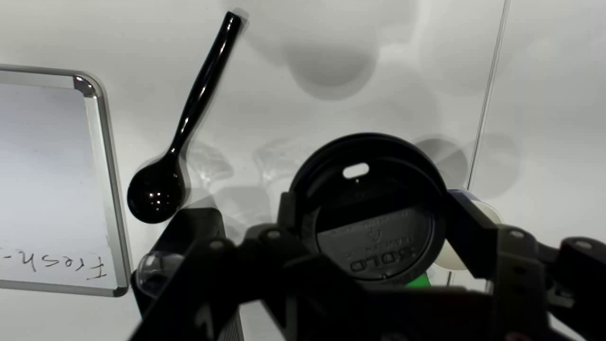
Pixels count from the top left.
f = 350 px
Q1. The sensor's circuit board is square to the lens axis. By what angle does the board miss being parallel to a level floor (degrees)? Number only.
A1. 23

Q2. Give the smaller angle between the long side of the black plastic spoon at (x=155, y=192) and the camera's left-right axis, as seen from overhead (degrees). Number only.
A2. 55

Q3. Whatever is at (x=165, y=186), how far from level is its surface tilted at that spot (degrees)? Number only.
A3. 17

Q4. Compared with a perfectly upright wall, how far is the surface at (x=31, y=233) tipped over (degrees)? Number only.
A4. 89

